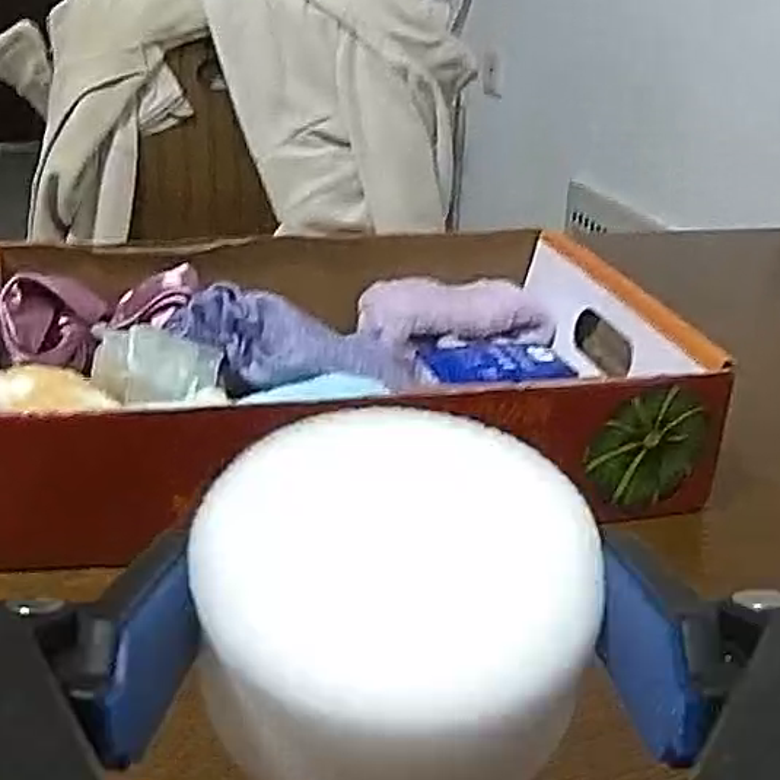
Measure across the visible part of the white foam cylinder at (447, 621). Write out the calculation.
Actual size ≈ 4.7 cm
Edge pixels: (199, 621), (602, 621)
Apparent size = 602 - 199 = 403 px
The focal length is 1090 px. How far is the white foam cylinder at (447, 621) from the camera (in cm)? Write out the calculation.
Distance from the camera = focal length · actual size / apparent size = 1090 · 4.7 / 403 = 12.7 cm
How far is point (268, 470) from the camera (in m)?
0.131
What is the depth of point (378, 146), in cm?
131.6
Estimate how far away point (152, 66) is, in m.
1.268
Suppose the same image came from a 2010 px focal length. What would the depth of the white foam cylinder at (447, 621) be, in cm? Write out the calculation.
Distance from the camera = focal length · actual size / apparent size = 2010 · 4.7 / 403 = 23.4 cm
